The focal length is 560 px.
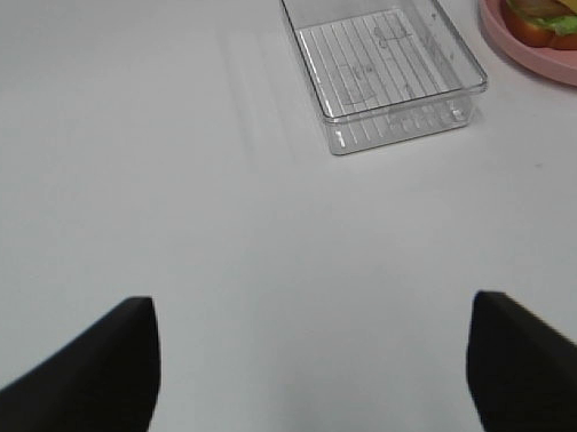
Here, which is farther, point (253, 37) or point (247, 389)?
point (253, 37)

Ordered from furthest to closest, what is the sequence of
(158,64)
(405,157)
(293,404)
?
(158,64)
(405,157)
(293,404)

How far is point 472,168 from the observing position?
0.442 metres

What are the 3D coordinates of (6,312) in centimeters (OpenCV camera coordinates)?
(-19.5, 6.7, 40.9)

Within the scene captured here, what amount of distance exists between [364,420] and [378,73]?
0.307m

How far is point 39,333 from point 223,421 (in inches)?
5.68

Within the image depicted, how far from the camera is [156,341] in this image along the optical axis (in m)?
0.122

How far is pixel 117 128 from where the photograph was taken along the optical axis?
50.2 centimetres

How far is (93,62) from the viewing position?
55.8 cm

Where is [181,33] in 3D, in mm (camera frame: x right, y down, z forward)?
(-109, -186, 573)

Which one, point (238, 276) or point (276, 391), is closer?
point (276, 391)

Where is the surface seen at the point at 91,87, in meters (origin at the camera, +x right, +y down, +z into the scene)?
(-0.186, -0.122, 0.538)

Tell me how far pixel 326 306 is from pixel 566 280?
16.2cm

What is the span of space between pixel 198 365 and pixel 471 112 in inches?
11.30

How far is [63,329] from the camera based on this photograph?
396 mm

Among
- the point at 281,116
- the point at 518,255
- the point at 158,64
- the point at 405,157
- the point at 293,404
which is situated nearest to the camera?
the point at 293,404

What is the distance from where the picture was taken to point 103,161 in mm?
482

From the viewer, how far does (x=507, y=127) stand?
18.19 inches

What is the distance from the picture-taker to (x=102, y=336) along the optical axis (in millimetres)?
100

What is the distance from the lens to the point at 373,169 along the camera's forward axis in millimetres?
450

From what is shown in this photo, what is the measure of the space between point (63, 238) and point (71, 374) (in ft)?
1.239

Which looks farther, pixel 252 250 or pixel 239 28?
pixel 239 28

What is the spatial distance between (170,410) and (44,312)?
4.73 inches
